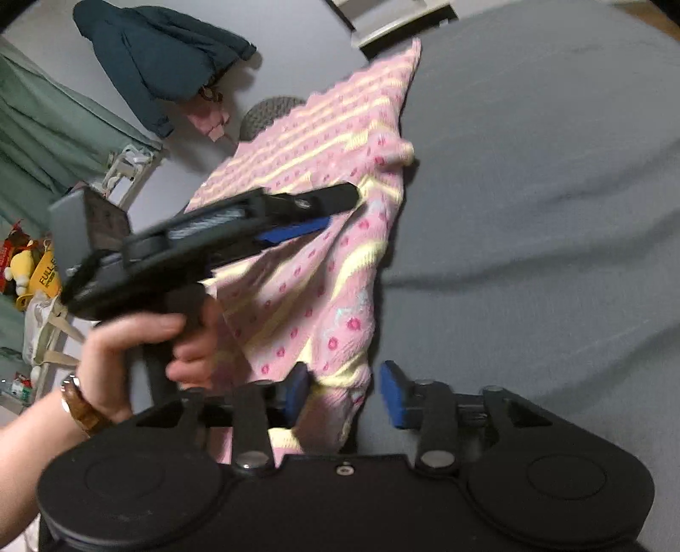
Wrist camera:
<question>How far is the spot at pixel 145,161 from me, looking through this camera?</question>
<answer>108.5 cm</answer>
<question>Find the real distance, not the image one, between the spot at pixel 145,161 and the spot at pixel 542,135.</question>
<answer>144.9 cm</answer>
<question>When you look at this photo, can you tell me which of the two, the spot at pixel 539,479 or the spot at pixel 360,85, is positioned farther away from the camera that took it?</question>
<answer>The spot at pixel 360,85</answer>
